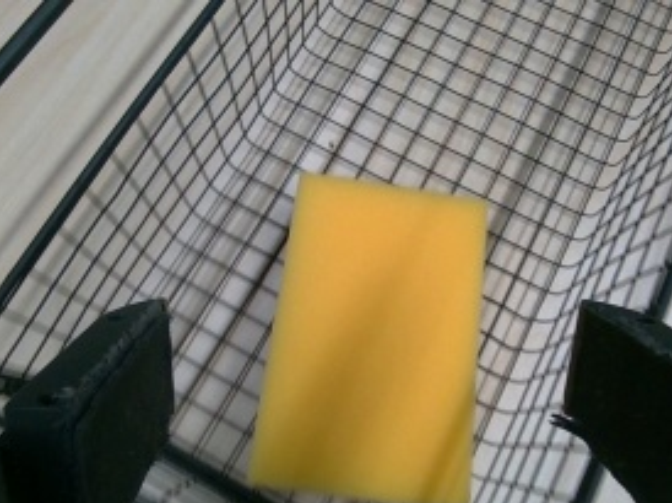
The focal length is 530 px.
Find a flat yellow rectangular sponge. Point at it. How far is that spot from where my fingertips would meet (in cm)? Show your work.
Where the fingertips would meet: at (369, 330), depth ~ 11.4 cm
Flat yellow rectangular sponge: at (374, 344), depth ~ 17.1 cm
Forward = object depth - fingertip depth = 17.1 - 11.4 = 5.7 cm
Right of the fingertips ~ 0.6 cm
Down from the fingertips ~ 0.8 cm
Total distance = sqrt(forward**2 + right**2 + down**2) = sqrt(5.7**2 + 0.6**2 + 0.8**2) = 5.8 cm
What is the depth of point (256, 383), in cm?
20.1
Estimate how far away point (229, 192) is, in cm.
22.1
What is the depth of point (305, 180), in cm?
18.8
